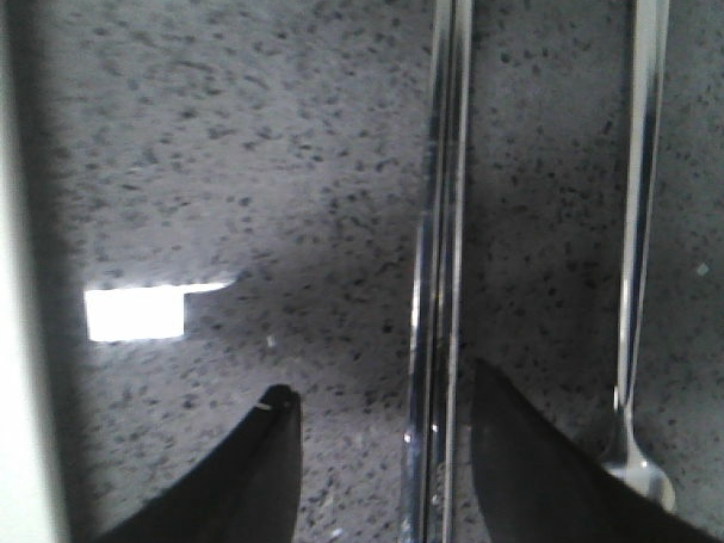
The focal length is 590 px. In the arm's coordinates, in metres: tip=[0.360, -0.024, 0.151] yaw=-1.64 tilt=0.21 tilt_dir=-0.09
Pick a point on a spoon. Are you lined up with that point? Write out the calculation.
Spoon: at (624, 458)
Where the gripper would land: (390, 367)
Gap right in the picture ≈ 0.062 m
Gap up in the picture ≈ -0.027 m
Picture right, in the arm's axes = (cos(yaw), sin(yaw)) = (cos(-1.64), sin(-1.64)) = (-0.069, -0.998)
Picture up, in the arm's axes = (-sin(yaw), cos(yaw)) = (0.998, -0.069)
Move = gap right × picture right + gap up × picture up = 0.062 × (-0.069, -0.998) + (-0.027) × (0.998, -0.069) = (-0.031, -0.060) m
Goal = tip + move = (0.360, -0.024) + (-0.031, -0.060) = (0.329, -0.084) m
Distance to move = √((-0.031)² + (-0.060)²) = 0.068 m
Lined up (within 0.02 m)? 0.068 ≥ 0.02, so no
